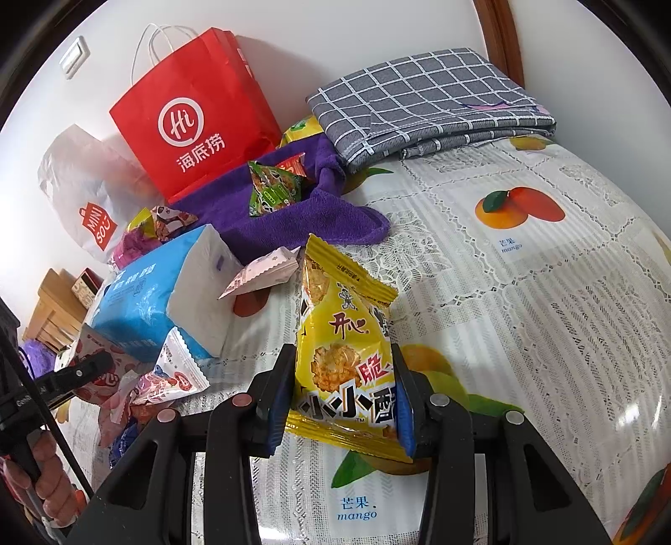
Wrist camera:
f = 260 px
Depth comparison between the table at <524, 315> and the purple towel at <294, 218>: which is farther?
A) the table
B) the purple towel
=> B) the purple towel
I'd like the distance from the camera to the yellow snack packet at <346, 352>.
A) 88 millimeters
B) 40 millimeters
=> A) 88 millimeters
Assess if the surface at <389, 402> is at a larger distance from the camera than the green packet at <273, 191>.
A) Yes
B) No
=> B) No
I need to know: is the surface at <416, 439> nearer the camera than the folded checked cloth at <428, 101> is?
A) No
B) Yes
=> B) Yes
What is the depth separation between the surface at <420, 369> and the surface at <455, 222>, the farther of the two?
A) 94 millimeters
B) 32 millimeters
C) 161 millimeters
D) 55 millimeters
=> D) 55 millimeters
